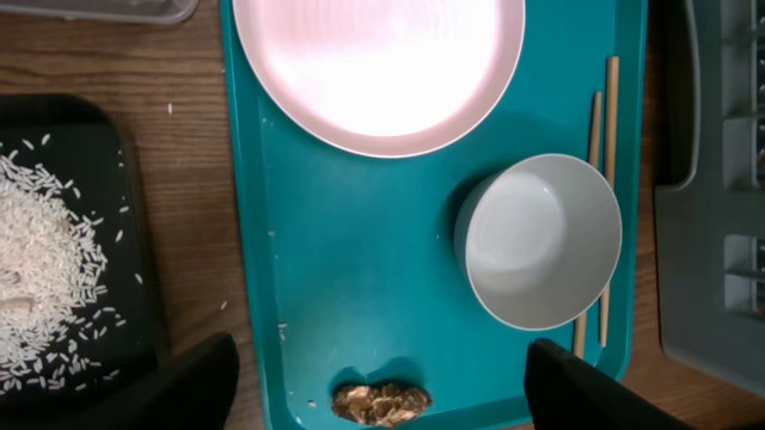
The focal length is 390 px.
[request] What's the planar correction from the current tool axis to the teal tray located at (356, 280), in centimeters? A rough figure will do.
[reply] 2 cm to the left and 9 cm down
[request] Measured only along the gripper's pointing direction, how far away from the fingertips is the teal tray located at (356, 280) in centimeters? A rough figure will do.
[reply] 16 cm
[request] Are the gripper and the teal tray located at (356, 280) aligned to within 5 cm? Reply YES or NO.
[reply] NO
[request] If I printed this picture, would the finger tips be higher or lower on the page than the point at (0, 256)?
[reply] lower
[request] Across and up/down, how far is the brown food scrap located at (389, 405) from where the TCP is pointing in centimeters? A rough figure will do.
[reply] 0 cm to the right and 17 cm down
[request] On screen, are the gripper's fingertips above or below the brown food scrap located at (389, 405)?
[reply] above
